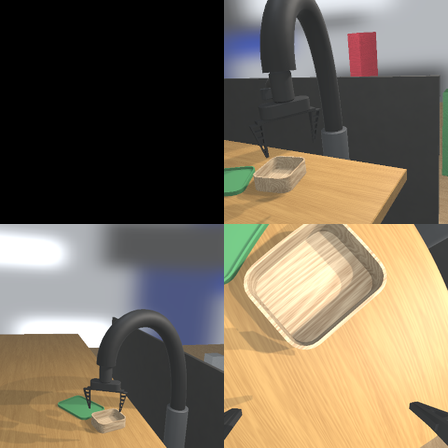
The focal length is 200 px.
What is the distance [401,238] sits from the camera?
213 mm

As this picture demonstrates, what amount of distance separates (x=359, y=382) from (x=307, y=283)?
0.395 feet

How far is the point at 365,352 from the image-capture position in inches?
8.45

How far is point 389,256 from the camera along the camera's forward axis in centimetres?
21.2

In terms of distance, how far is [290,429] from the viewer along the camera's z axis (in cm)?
20.8

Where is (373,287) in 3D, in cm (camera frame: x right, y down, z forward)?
(4.0, -5.0, 20.0)

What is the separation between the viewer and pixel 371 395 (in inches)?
8.65

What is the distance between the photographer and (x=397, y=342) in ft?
0.721

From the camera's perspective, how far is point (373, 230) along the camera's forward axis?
207mm

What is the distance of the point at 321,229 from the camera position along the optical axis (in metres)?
0.191

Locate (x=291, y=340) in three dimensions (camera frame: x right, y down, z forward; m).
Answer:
(-0.039, 0.004, 0.167)

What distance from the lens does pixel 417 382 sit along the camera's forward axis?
0.748 ft

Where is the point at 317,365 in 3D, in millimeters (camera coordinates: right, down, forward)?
(-20, 31, 208)
